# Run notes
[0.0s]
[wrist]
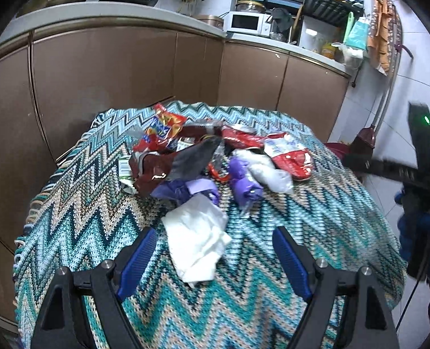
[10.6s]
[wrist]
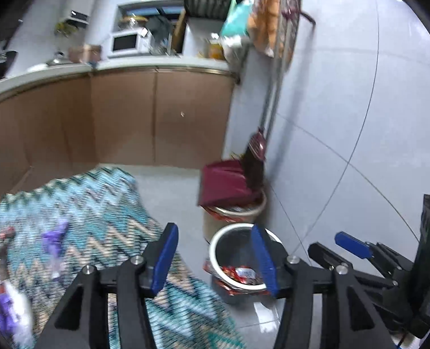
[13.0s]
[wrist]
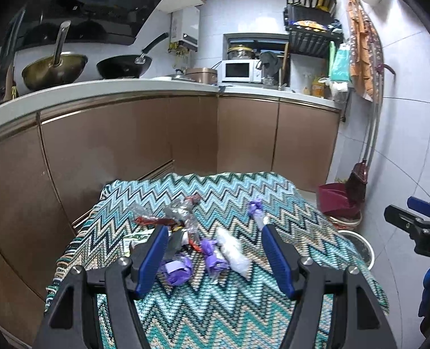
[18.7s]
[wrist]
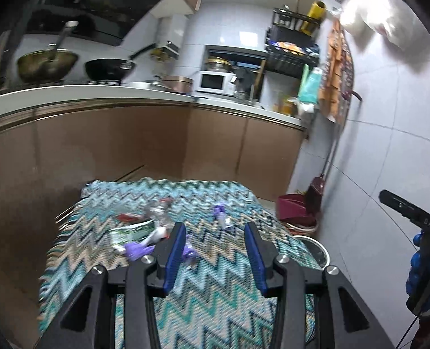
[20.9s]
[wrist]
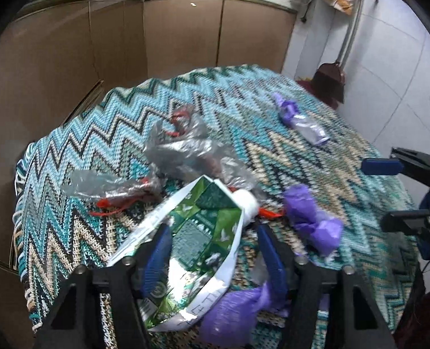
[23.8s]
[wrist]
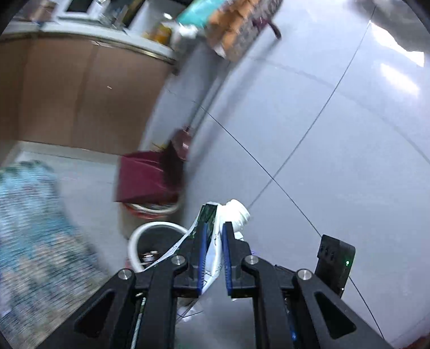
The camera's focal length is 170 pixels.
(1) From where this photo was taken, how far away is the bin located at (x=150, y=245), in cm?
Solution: I'd say 57.9 centimetres.
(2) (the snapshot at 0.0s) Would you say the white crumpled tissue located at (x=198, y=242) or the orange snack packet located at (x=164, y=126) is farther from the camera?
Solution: The orange snack packet is further.
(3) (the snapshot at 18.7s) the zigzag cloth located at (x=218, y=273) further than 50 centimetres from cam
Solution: No
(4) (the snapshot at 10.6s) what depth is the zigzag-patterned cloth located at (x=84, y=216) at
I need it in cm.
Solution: Estimated at 25.5 centimetres.
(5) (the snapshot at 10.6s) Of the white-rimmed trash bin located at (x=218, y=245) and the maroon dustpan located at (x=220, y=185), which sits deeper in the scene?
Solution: The maroon dustpan is further away.
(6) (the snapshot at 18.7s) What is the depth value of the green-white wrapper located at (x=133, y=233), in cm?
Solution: Estimated at 34.3 centimetres.
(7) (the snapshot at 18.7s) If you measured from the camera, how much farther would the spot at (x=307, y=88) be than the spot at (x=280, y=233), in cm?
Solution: The spot at (x=307, y=88) is 47.2 centimetres farther back.
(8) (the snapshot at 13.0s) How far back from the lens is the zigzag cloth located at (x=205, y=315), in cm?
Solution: 18.4 centimetres.
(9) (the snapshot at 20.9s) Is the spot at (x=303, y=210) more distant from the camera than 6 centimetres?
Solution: Yes
